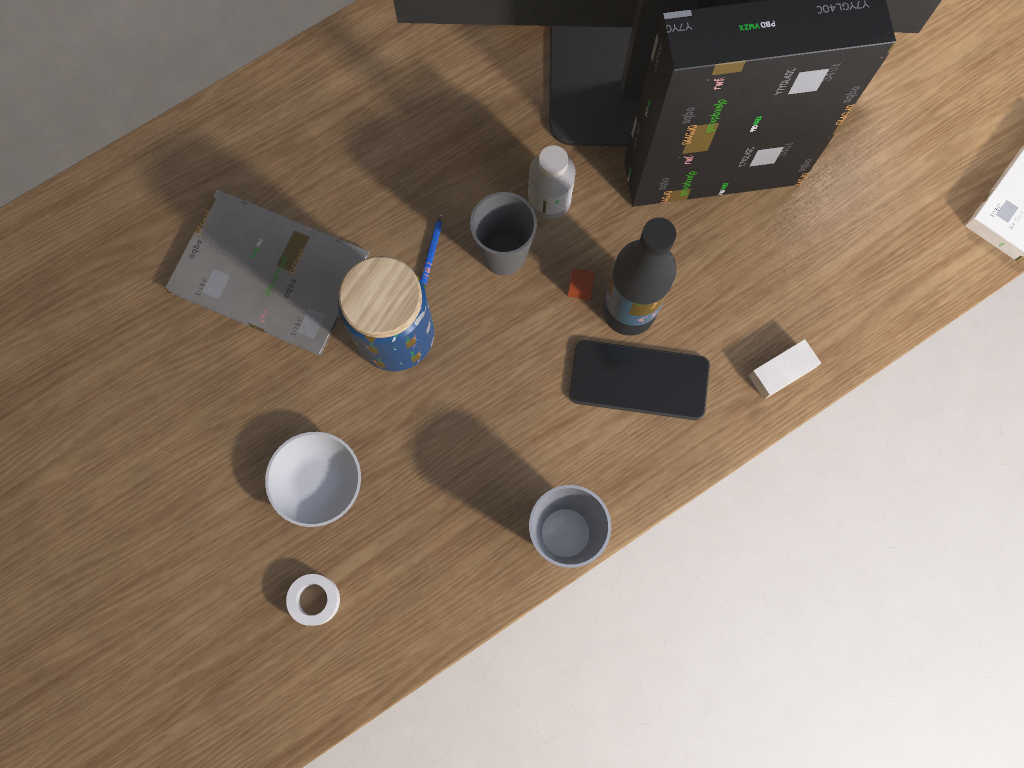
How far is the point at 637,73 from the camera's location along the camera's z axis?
113.1 cm

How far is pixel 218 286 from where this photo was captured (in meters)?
1.135

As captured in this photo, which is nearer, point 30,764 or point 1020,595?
point 30,764

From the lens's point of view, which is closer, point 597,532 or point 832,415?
point 597,532

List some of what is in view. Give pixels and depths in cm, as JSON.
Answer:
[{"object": "bowl", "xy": [313, 479], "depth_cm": 109.5}, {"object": "cup", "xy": [503, 231], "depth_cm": 114.6}]

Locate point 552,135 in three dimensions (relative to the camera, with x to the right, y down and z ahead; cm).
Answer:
(4.6, -28.5, 118.6)

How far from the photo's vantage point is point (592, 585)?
179.2 cm

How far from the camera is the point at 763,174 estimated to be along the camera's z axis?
1.130 m

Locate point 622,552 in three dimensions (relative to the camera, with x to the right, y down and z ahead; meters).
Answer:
(0.193, 0.294, 1.805)

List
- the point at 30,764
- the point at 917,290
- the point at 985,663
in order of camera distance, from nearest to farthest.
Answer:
the point at 30,764, the point at 917,290, the point at 985,663

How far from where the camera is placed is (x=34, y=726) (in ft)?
3.420

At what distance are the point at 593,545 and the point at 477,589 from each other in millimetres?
132

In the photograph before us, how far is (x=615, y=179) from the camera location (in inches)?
46.32

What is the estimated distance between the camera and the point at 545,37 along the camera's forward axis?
1216mm

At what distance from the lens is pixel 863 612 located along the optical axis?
1784 mm

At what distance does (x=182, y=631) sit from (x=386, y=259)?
437 mm

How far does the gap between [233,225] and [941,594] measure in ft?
4.414

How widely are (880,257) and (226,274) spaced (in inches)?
28.59
